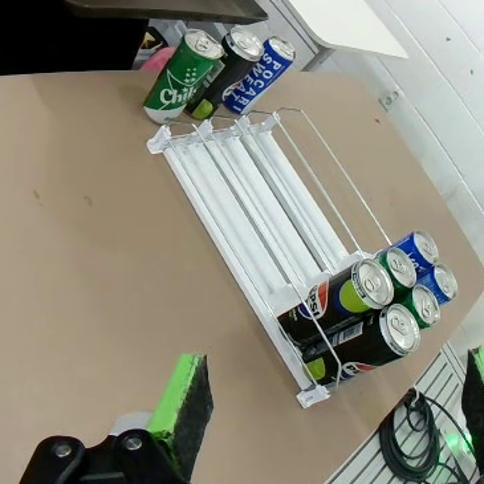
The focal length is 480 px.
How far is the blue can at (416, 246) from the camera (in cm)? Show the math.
Physical size ~ 5.0 cm
Edges: (408, 236), (432, 266)
Apparent size = sqrt((432 - 408)**2 + (266 - 236)**2) = 38 px
Distance from the camera = focal length * physical size / apparent size = 480 * 5.0 / 38 = 63.2 cm
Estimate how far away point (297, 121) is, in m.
0.836
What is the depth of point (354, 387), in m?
0.602
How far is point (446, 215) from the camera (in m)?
1.041
